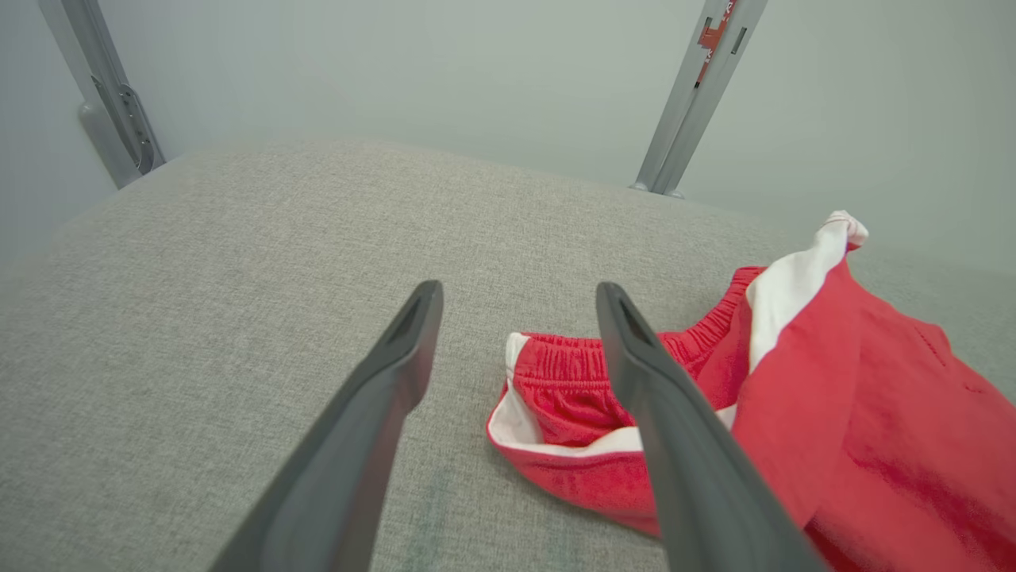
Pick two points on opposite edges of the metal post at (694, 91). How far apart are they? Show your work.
Physical size ~ 7.7 cm
Opposite edges: (674, 82), (718, 102)
Size in pixels = sqrt((718 - 674)**2 + (102 - 82)**2) = 48 px
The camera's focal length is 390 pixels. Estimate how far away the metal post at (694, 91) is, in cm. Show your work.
Depth = focal length * physical size / size in pixels = 390 * 7.7 / 48 = 62.6 cm
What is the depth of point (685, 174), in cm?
67.7
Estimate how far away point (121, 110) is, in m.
0.721
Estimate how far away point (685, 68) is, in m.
0.574
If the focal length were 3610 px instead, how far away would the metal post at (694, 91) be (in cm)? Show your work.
Depth = focal length * physical size / size in pixels = 3610 * 7.7 / 48 = 579.1 cm
